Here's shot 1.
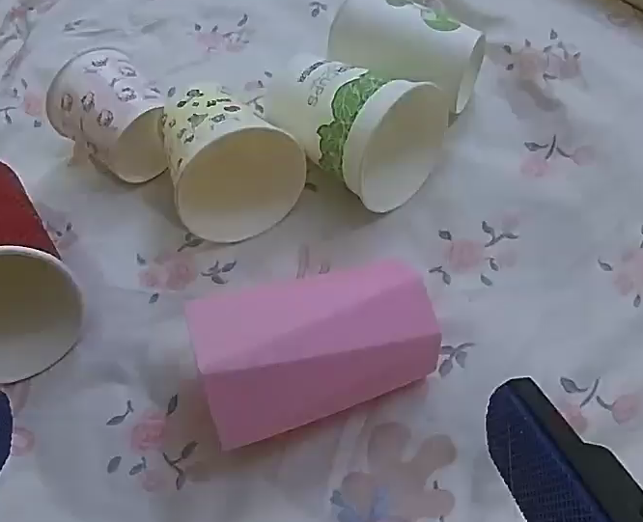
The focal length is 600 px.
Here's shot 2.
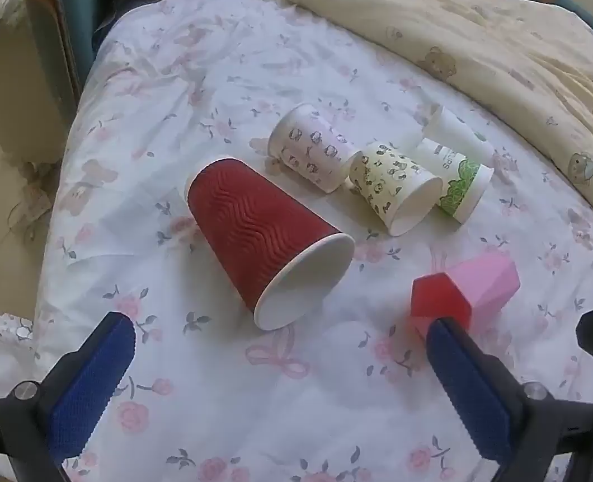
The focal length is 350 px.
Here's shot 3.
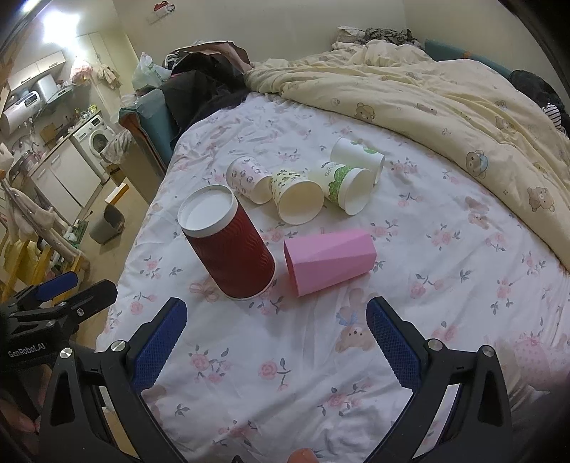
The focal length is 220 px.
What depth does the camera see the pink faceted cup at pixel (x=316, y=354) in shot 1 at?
21.9 centimeters.
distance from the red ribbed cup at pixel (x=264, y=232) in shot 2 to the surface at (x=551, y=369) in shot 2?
31.0 centimeters.
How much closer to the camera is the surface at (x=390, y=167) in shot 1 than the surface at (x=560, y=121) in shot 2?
8.7 centimeters.
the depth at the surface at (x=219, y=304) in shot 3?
26.6 centimeters.
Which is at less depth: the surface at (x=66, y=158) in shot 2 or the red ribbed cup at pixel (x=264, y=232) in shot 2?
The red ribbed cup at pixel (x=264, y=232) in shot 2.
